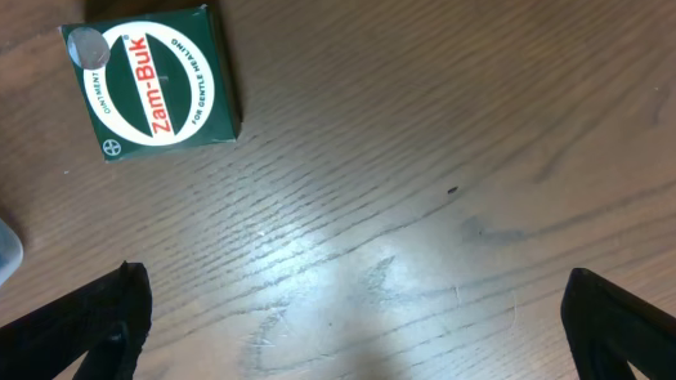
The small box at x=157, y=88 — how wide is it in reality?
About 63 millimetres.

